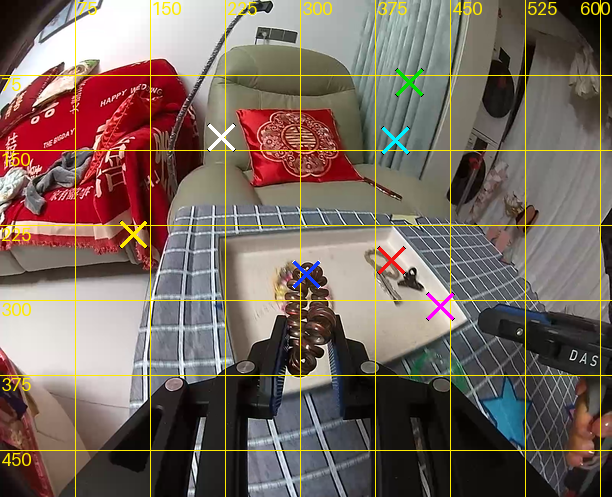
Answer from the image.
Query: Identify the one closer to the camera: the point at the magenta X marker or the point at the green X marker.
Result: The point at the magenta X marker
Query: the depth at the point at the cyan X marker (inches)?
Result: Approx. 40.1 in
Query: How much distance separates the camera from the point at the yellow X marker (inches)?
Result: Approx. 25.3 in
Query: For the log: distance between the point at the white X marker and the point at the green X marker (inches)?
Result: Approx. 35.6 in
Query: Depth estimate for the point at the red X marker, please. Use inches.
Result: Approx. 14.3 in
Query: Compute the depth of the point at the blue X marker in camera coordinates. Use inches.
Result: Approx. 5.2 in
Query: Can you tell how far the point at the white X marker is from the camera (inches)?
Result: Approx. 32.6 in
